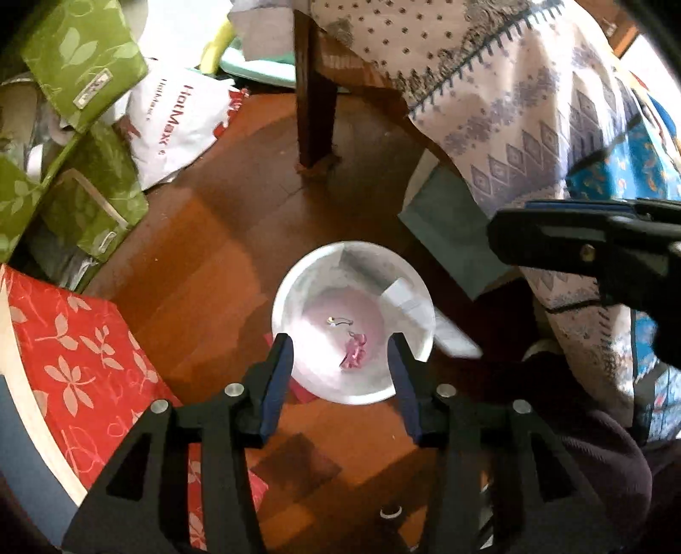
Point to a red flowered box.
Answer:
[72, 341]

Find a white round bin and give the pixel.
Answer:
(297, 293)

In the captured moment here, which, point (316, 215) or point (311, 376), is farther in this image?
point (316, 215)

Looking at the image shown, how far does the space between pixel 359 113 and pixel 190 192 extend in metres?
0.48

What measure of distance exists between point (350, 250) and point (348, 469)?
412mm

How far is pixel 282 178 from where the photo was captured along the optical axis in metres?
0.54

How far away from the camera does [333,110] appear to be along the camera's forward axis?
1.298 feet

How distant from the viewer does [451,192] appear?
38.6cm

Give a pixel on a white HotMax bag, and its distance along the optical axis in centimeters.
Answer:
[178,114], 40.7 centimeters

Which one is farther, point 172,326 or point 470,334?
point 470,334

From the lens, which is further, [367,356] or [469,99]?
[367,356]

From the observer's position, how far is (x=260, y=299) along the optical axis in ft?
1.53

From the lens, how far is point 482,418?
0.208ft

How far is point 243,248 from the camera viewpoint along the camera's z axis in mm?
488

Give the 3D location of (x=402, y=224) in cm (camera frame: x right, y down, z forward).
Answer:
(12.7, -10.7, 53.4)

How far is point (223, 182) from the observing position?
0.52m

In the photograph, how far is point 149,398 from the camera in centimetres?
31.2

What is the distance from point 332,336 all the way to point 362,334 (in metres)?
0.05

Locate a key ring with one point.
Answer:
(355, 347)

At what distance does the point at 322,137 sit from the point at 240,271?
30.6 cm

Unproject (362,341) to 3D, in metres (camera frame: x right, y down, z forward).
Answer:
(0.035, 0.112, 0.428)
